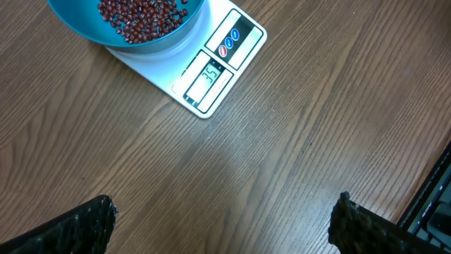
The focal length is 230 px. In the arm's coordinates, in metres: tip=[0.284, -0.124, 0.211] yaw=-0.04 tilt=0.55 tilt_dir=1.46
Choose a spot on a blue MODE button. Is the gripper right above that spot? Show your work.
Blue MODE button: pixel (235, 34)
Spot straight below the gripper: (219, 167)
Offset right in the picture ≈ 0.021 m
Offset up in the picture ≈ 0.180 m
Picture right, in the arm's axes = (cos(yaw), sin(yaw)) = (cos(-0.04), sin(-0.04)) = (0.999, -0.040)
Picture up, in the arm's axes = (-sin(yaw), cos(yaw)) = (0.040, 0.999)
Move = offset right × picture right + offset up × picture up = 0.021 × (0.999, -0.040) + 0.180 × (0.040, 0.999) = (0.028, 0.179) m
New position = tip + move = (0.284, -0.124) + (0.028, 0.179) = (0.312, 0.055) m
Length of the move = √(0.028² + 0.179²) = 0.181 m
Lined up (within 0.02 m)? 0.181 ≥ 0.02, so no
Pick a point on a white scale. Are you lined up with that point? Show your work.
White scale: pixel (194, 70)
Spot straight below the gripper: (219, 167)
Offset right in the picture ≈ -0.033 m
Offset up in the picture ≈ 0.128 m
Picture right, in the arm's axes = (cos(yaw), sin(yaw)) = (cos(-0.04), sin(-0.04)) = (0.999, -0.040)
Picture up, in the arm's axes = (-sin(yaw), cos(yaw)) = (0.040, 0.999)
Move = offset right × picture right + offset up × picture up = -0.033 × (0.999, -0.040) + 0.128 × (0.040, 0.999) = (-0.028, 0.129) m
New position = tip + move = (0.284, -0.124) + (-0.028, 0.129) = (0.256, 0.005) m
Length of the move = √((-0.028)² + 0.129²) = 0.132 m
Lined up (within 0.02 m)? 0.132 ≥ 0.02, so no
